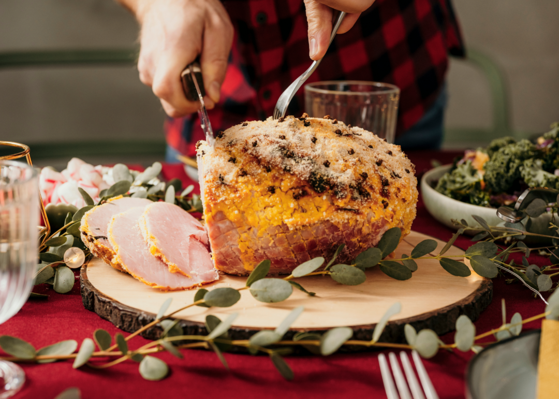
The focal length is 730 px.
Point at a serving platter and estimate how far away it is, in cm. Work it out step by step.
Pixel: (320, 310)
Opposite edges: (85, 304), (490, 299)
Size in the image = √((490 − 85)² + (304 − 299)²) = 405 px
Actual size ≈ 31.9 cm
Depth = focal length × actual size / size in the image = 730 × 31.9 / 405 = 57.5 cm
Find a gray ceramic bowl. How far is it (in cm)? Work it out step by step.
Pixel: (466, 210)
Opposite edges: (421, 191), (550, 242)
Size in the image = √((550 − 421)² + (242 − 191)²) = 139 px
Actual size ≈ 14.1 cm
Depth = focal length × actual size / size in the image = 730 × 14.1 / 139 = 74.1 cm
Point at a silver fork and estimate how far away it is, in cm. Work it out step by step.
Pixel: (303, 77)
Opposite edges: (274, 118), (344, 13)
Size in the image = √((344 − 274)² + (118 − 13)²) = 126 px
Actual size ≈ 11.8 cm
Depth = focal length × actual size / size in the image = 730 × 11.8 / 126 = 68.4 cm
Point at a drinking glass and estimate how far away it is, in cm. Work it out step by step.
Pixel: (356, 104)
Opposite edges: (305, 93), (396, 113)
Size in the image = √((396 − 305)² + (113 − 93)²) = 93 px
Actual size ≈ 11.0 cm
Depth = focal length × actual size / size in the image = 730 × 11.0 / 93 = 86.3 cm
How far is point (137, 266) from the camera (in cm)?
60.2
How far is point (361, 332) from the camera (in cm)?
53.2
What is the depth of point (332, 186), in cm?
60.5
